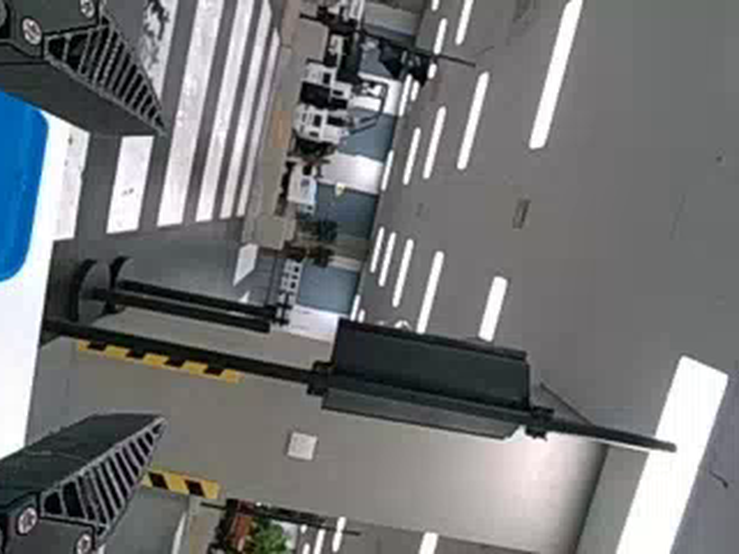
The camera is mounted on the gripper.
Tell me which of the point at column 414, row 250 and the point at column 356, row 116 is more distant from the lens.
the point at column 356, row 116
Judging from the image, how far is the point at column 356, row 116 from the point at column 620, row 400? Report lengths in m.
7.98 meters
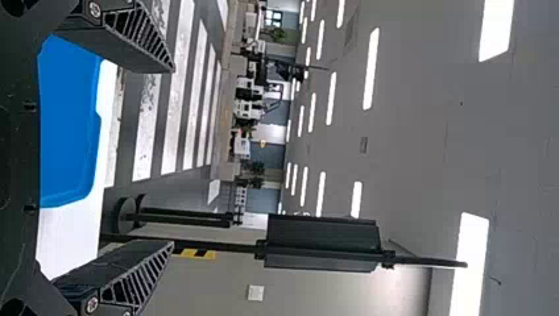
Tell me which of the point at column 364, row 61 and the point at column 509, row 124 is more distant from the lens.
the point at column 364, row 61
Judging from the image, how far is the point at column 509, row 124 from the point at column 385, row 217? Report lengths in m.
1.81 meters
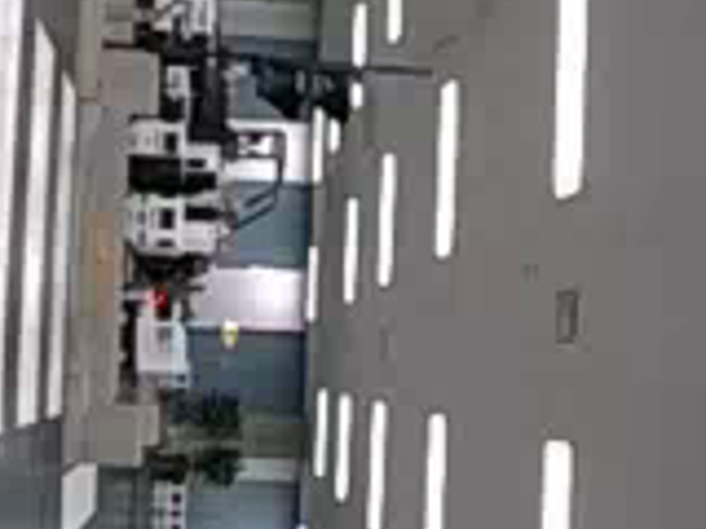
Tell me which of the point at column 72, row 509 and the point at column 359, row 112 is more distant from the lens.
the point at column 359, row 112
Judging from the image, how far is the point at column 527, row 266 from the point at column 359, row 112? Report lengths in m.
4.45 meters
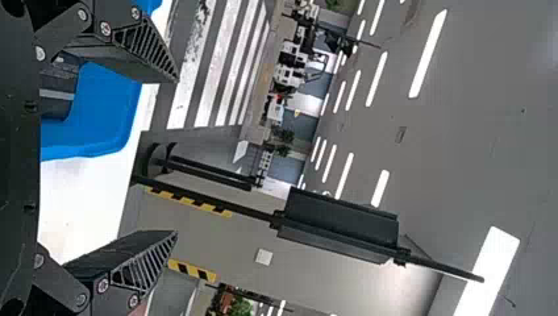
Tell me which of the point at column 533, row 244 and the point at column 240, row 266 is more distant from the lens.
the point at column 240, row 266
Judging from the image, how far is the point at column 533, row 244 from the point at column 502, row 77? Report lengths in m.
1.45 meters
